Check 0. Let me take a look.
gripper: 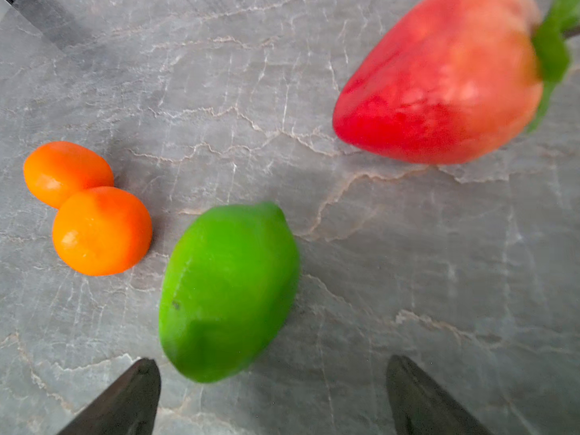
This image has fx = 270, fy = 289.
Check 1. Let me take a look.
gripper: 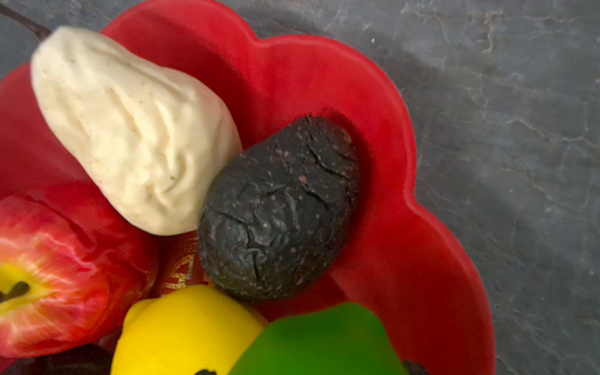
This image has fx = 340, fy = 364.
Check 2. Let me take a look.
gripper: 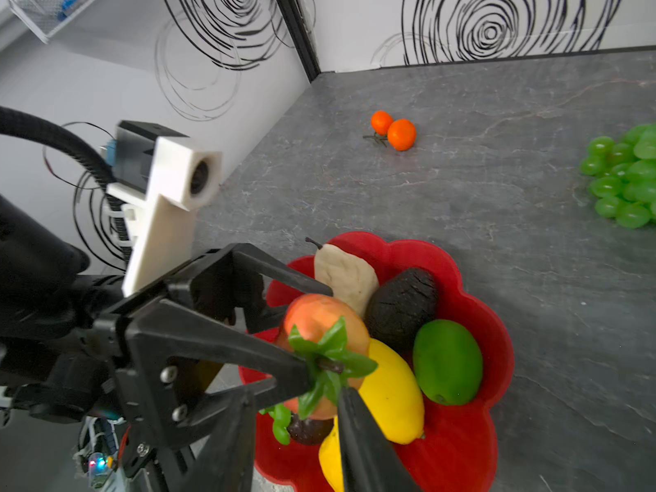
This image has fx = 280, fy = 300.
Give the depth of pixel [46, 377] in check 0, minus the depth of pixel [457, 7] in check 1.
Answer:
-1.4 inches
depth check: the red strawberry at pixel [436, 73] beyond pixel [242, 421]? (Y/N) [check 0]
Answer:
N
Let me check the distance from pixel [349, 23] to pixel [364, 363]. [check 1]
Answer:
6.7 inches
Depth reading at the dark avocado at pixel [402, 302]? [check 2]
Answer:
10.5 inches
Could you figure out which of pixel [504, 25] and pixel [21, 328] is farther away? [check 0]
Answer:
pixel [21, 328]
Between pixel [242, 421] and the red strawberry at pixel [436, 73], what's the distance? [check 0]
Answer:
5.6 inches
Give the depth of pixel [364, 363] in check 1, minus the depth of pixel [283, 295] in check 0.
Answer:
-0.9 inches
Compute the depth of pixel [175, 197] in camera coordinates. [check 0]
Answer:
6.3 inches
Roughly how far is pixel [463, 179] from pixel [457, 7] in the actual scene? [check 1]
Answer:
3.4 inches
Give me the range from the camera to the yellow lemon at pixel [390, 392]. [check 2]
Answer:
8.9 inches
